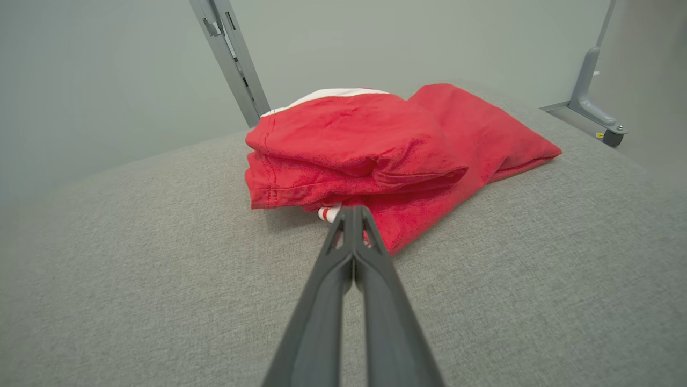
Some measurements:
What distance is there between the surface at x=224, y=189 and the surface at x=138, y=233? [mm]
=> 89 millimeters
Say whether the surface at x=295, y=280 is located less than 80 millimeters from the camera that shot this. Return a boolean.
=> false
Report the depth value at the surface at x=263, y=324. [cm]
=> 15.8 centimeters
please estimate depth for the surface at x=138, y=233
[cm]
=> 24.8 centimeters
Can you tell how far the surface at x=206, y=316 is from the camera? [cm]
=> 17.0 centimeters
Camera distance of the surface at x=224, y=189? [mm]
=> 262 millimeters
